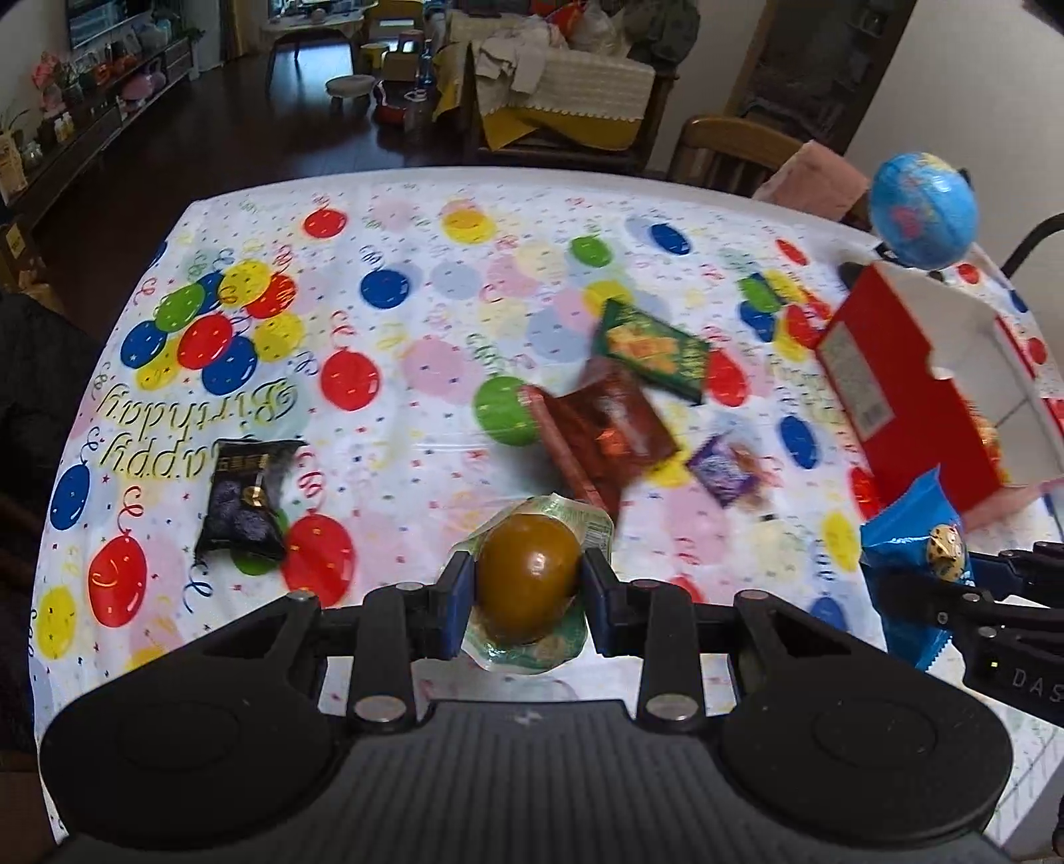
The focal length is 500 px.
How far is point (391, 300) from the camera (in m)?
0.340
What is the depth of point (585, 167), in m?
1.914
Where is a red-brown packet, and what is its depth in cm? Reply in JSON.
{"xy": [604, 436], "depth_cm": 24.5}
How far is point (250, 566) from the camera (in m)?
0.223
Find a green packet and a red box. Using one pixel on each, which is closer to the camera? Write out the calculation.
Green packet: at (666, 355), depth ≈ 32.7 cm
Red box: at (910, 343), depth ≈ 28.5 cm
Depths: 28.5 < 32.7
Closer: red box
